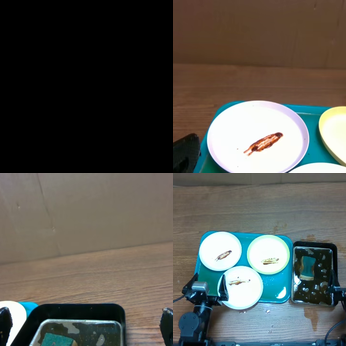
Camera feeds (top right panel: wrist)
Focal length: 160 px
Counting only the direction the gripper points, the back white plate @ (257, 137) is ahead of the jaw tips by 15.5 cm.
Centering the tool tip on the back white plate @ (257, 137) calls for a sideways translation of 3.5 cm to the left.
